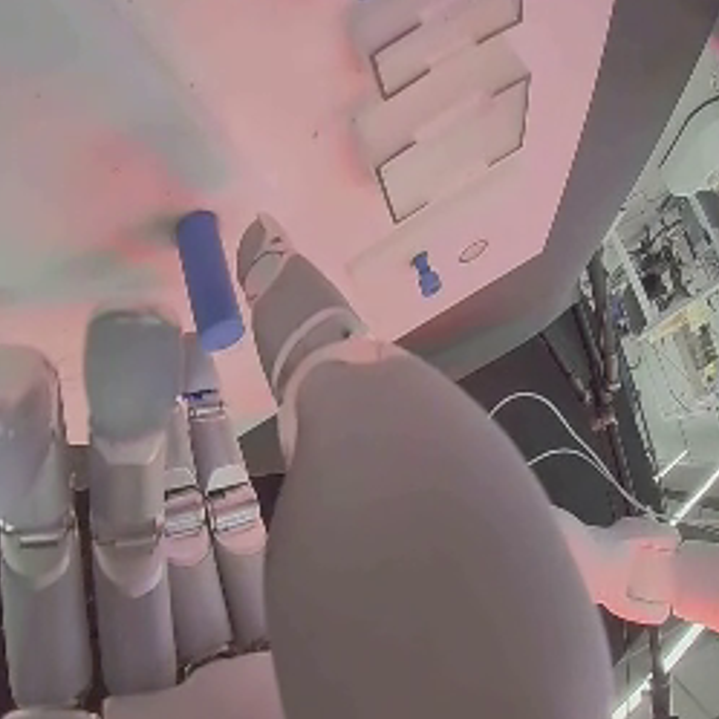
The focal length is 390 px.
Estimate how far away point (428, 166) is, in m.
0.139
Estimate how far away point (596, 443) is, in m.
0.648
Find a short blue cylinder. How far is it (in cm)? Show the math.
Position in the image: (218, 324)
Endpoints: (191, 215), (224, 347)
Size in pixels = √((224 − 191)² + (347 − 215)²) = 136 px
Actual size ≈ 4.5 cm
Distance = focal length × actual size / size in pixels = 390 × 4.5 / 136 = 12.9 cm
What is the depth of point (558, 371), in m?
0.679
